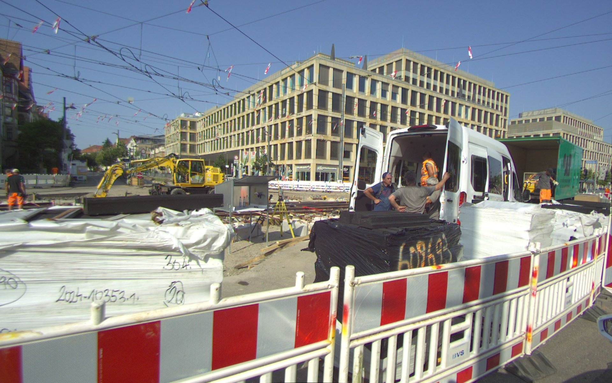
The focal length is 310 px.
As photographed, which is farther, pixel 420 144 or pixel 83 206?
pixel 83 206

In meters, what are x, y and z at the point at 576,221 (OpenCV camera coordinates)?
(4.15, 0.41, 4.86)

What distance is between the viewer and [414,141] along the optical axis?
792 centimetres

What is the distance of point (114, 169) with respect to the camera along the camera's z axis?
67.8 ft

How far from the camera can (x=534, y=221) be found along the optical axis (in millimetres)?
5144

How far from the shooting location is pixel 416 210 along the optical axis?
523 centimetres

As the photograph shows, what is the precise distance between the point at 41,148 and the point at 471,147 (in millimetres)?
52301

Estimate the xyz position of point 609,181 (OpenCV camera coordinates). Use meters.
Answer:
(20.61, -0.82, 21.49)

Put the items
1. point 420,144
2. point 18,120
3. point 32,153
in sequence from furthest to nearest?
point 18,120 → point 32,153 → point 420,144

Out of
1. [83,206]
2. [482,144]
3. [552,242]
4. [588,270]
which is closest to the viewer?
[588,270]

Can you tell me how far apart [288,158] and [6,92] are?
45.6 metres

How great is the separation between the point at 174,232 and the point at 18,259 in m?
6.12

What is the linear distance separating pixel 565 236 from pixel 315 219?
9073 millimetres

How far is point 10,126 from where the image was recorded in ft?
166

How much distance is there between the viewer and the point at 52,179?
27.7m

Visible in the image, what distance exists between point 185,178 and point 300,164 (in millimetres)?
31264

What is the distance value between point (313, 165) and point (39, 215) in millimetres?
40182

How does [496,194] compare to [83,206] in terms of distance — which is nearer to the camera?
[496,194]

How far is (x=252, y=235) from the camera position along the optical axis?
1084 centimetres

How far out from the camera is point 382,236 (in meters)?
2.22

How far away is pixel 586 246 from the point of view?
4.68 m

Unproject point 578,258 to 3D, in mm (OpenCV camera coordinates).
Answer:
(3936, 896, 4572)

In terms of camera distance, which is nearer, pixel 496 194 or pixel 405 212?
pixel 405 212
